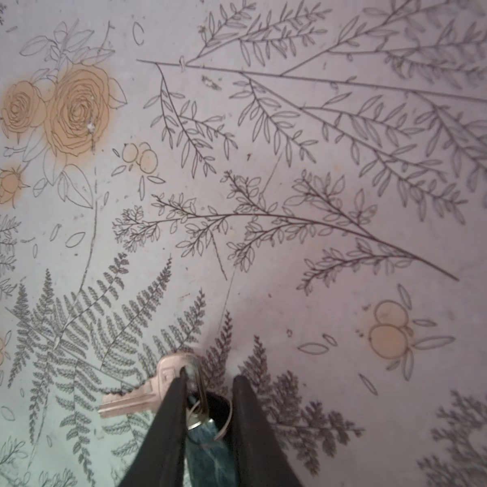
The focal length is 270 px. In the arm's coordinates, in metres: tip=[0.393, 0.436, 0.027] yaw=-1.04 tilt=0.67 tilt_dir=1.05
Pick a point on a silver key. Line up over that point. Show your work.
Silver key: at (132, 401)
Spot straight below the gripper: (212, 386)
Error right in the picture ≈ -0.037 m
Error up in the picture ≈ -0.011 m
Picture right, in the arm's axes = (cos(yaw), sin(yaw)) = (cos(-1.04), sin(-1.04)) = (0.506, -0.862)
Picture up, in the arm's axes = (-sin(yaw), cos(yaw)) = (0.862, 0.506)
Move = error right × picture right + error up × picture up = -0.037 × (0.506, -0.862) + (-0.011) × (0.862, 0.506) = (-0.028, 0.026) m
Target = tip + move = (0.393, 0.436) + (-0.028, 0.026) = (0.365, 0.462) m
Length of the move = √((-0.028)² + 0.026²) = 0.038 m
Lined up before the move (within 0.02 m)? 0.038 ≥ 0.02, so no
